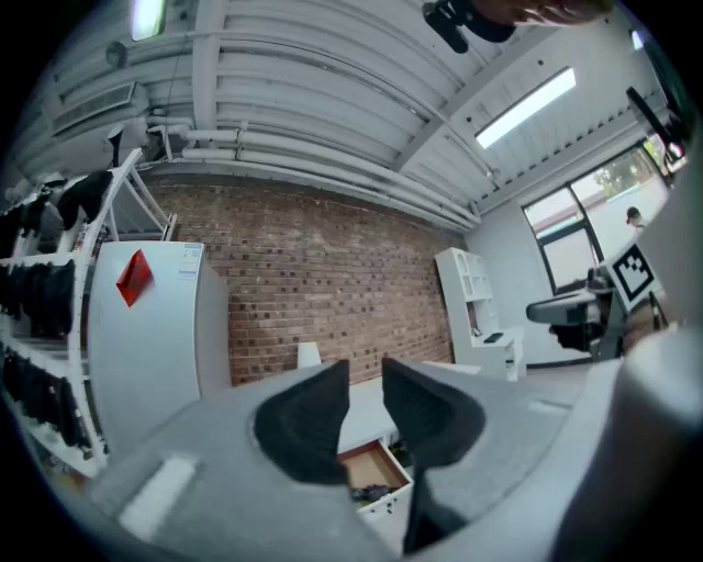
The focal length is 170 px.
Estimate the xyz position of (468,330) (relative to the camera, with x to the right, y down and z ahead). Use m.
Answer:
(1.158, 0.564, 1.536)

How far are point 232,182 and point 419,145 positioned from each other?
1727 mm

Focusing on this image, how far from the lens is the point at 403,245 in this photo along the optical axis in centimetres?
181.5

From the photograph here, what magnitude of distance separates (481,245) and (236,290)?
3.289 metres

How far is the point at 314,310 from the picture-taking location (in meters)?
1.165

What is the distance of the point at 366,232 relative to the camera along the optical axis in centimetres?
160.8

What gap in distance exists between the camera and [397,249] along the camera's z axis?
174.4 cm

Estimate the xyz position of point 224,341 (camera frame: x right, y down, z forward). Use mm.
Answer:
(-737, 350, 728)

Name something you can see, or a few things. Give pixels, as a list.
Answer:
- drawer [374, 469]

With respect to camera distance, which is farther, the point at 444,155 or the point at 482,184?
the point at 482,184

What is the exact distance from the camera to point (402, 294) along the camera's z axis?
63.02 inches

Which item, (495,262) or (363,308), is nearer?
(363,308)

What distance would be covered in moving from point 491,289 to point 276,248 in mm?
2945

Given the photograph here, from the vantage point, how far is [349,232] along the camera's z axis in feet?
4.959

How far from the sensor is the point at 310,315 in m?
1.138

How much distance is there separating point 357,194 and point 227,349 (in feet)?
5.851

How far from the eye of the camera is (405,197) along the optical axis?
5.558ft

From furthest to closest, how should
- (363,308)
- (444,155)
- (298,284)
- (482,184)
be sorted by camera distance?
(482,184)
(444,155)
(363,308)
(298,284)
